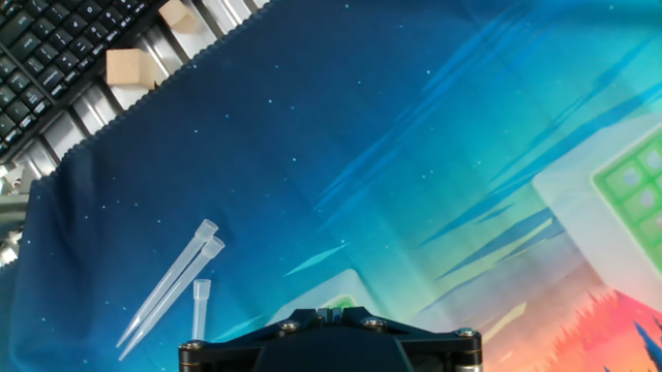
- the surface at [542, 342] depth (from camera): 0.425 meters.
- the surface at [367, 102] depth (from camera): 0.430 meters.
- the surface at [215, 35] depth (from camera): 0.441 meters.
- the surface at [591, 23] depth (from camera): 0.413 meters.
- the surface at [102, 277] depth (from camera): 0.449 meters.
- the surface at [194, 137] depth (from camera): 0.442 meters.
